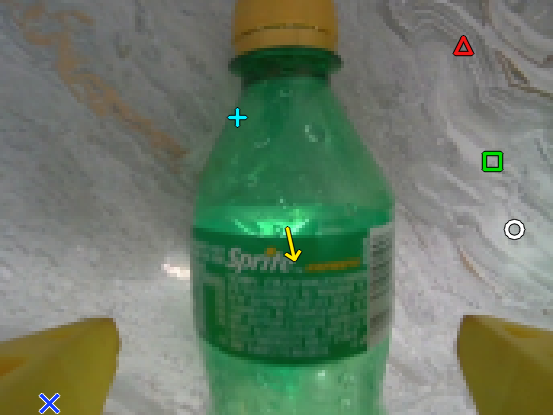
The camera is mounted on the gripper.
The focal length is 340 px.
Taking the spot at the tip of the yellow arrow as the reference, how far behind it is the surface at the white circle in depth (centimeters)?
7.8 cm
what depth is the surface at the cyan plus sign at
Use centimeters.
9.5 cm
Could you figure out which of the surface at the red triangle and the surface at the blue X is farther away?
The surface at the red triangle
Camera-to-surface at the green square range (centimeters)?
14.2 cm
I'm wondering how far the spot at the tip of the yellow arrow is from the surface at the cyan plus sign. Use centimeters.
4.5 cm
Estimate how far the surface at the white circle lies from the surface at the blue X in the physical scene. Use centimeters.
17.8 cm
